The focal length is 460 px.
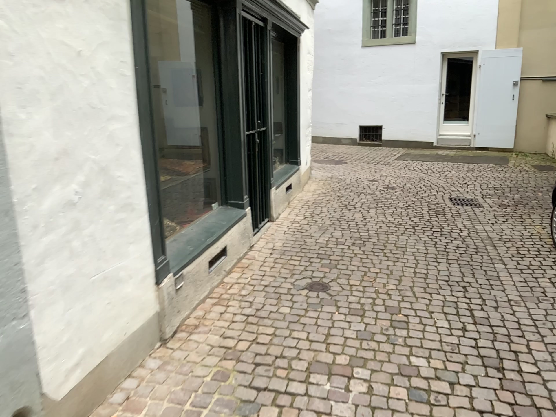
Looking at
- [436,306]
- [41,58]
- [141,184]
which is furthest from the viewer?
[436,306]

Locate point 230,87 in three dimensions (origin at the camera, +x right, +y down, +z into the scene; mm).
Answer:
(-377, -1065, 4055)

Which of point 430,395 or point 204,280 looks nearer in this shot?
point 430,395

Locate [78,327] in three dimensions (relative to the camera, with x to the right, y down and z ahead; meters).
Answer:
(-0.85, 0.52, 2.03)

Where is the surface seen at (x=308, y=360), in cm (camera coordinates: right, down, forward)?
(19, 84, 257)

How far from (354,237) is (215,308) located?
2.09m

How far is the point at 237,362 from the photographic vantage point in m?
2.54

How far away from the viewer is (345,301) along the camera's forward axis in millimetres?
3311

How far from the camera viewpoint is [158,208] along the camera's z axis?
2.71 m

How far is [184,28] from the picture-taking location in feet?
12.7

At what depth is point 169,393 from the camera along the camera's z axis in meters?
2.27

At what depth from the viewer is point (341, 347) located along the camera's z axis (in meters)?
2.71

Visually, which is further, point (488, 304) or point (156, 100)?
point (156, 100)

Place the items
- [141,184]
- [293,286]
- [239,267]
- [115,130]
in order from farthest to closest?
1. [239,267]
2. [293,286]
3. [141,184]
4. [115,130]

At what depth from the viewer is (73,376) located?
2.02 metres

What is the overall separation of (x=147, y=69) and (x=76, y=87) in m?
0.68

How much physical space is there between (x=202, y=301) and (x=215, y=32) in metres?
2.22

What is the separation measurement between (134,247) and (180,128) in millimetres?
1881

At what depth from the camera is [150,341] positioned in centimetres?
263

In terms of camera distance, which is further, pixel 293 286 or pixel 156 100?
pixel 156 100

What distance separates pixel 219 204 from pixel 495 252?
2.62 metres

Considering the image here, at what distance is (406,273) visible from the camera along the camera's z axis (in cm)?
384

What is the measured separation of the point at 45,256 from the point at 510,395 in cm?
224
